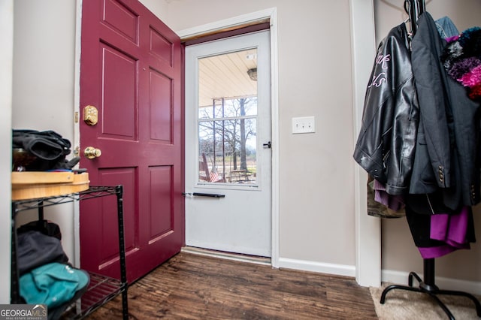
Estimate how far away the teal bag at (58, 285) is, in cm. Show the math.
Opposite edges: (21, 297), (85, 271)
True size ~ 21.4 cm
Apparent size = sqrt((85 - 21)**2 + (297 - 271)**2) = 69 px
Focal length ~ 200 px
Distance = focal length * true size / apparent size = 200 * 21.4 / 69 = 62.0 cm
